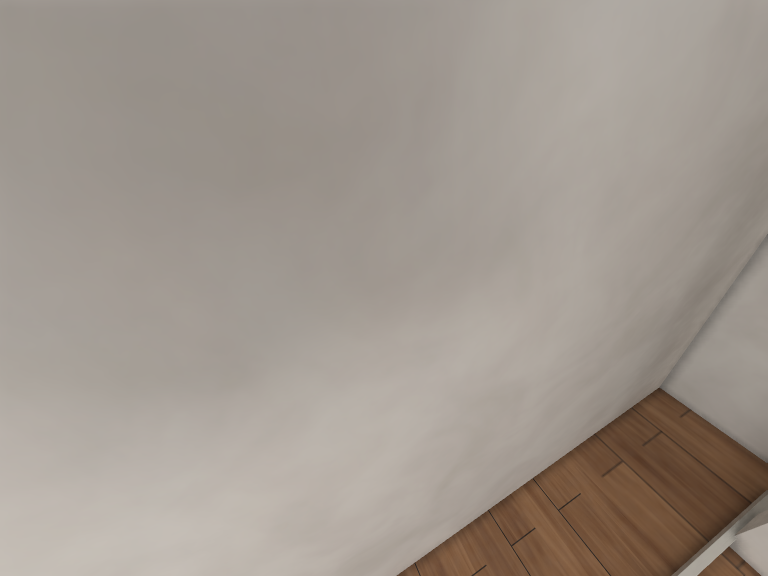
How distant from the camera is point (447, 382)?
64.7 cm

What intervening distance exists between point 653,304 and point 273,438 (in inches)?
44.27

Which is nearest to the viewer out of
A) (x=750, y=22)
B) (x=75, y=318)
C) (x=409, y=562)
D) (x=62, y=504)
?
(x=75, y=318)

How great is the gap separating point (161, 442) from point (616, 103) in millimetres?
771

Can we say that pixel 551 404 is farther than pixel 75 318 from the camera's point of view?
Yes

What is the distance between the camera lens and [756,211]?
904 mm

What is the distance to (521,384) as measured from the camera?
2.726ft

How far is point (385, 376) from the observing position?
53.9cm

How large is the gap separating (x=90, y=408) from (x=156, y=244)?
0.212 m

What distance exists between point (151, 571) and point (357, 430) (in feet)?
1.418

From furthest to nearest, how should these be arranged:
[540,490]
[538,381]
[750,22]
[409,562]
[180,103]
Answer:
[540,490]
[409,562]
[538,381]
[750,22]
[180,103]

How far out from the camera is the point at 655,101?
463 mm

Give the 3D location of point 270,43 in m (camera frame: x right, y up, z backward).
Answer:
(-0.088, 0.190, -0.238)

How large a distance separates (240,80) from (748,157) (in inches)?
41.38

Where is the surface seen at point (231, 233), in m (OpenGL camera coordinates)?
(-0.149, 0.053, -0.301)

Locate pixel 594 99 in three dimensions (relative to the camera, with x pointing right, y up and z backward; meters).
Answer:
(0.281, 0.251, -0.409)

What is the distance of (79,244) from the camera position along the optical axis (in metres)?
0.254

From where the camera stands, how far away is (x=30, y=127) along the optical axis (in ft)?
0.683

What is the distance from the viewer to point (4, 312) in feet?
0.840

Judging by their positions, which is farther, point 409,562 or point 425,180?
point 409,562

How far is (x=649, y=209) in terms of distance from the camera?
24.70 inches

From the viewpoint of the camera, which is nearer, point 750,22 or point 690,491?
point 750,22

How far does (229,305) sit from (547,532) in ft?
5.837
